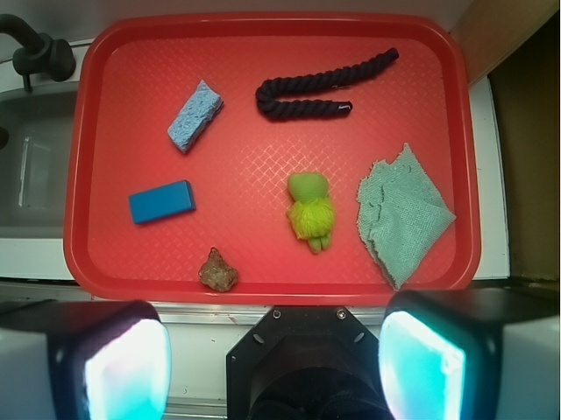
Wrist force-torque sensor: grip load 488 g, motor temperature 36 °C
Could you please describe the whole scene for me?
A red tray sits beside a sink, seen from above with a gripper at the bottom of the view. On the tray are a light blue sponge-like piece, a blue block, a dark twisted rope, a small brown lump, a fuzzy green figure and a pale green cloth.
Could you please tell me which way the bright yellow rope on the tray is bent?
The rope is actually dark, nearly black, and it bends back on itself at its left end.
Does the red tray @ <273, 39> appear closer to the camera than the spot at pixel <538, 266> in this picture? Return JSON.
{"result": false}
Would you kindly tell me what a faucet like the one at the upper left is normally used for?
Dispensing water into a sink.
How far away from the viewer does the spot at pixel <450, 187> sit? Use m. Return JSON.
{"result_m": 0.31}
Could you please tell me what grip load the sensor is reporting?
488 g.
